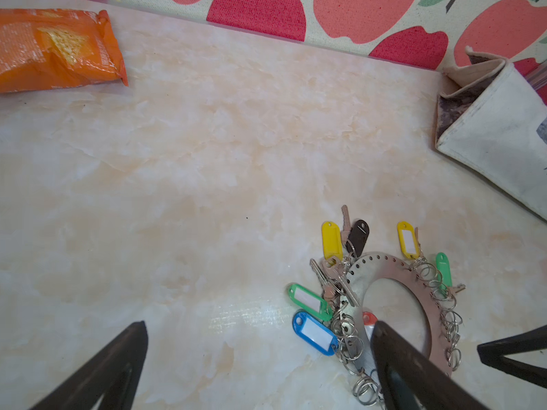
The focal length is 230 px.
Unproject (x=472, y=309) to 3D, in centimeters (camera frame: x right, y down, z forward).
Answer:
(24.6, 12.1, 30.6)

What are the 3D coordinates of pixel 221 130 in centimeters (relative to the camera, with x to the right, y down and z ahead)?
(-6.8, -8.9, 28.9)

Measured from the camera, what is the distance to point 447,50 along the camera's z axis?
524mm

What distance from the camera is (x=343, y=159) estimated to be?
1.101ft

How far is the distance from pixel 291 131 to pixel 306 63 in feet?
0.491

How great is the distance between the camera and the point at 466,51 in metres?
0.471

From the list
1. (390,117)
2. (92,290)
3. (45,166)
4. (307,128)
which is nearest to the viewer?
(92,290)

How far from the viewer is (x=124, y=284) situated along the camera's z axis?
0.197 meters

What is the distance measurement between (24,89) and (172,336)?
0.904 ft

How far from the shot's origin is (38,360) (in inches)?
6.39

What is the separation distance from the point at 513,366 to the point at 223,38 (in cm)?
48.4

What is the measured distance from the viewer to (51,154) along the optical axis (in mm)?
215

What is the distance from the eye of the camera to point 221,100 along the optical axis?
30.8 centimetres

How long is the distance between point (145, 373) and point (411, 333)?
269 mm

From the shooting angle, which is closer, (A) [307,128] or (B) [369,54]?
(A) [307,128]

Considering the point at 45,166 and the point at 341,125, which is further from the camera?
the point at 341,125

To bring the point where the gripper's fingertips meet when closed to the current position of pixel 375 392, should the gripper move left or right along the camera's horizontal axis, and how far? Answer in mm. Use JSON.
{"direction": "right", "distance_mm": 103}

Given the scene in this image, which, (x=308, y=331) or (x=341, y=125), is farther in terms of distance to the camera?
(x=341, y=125)

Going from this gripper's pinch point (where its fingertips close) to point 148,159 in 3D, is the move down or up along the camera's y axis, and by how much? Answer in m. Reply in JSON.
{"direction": "up", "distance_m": 0.097}

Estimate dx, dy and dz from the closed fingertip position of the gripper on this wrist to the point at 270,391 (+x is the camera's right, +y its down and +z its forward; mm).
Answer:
(4, 103, 110)

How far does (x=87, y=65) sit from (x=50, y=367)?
261mm

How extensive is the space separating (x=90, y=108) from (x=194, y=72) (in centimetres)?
13.7

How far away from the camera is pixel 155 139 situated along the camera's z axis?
25.7 centimetres

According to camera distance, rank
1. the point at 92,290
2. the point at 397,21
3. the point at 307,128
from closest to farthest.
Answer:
the point at 92,290 < the point at 307,128 < the point at 397,21

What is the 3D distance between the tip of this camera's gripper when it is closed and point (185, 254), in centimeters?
15.1

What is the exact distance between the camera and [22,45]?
7.77 inches

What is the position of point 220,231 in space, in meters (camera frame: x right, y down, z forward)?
(-0.058, 0.026, 0.241)
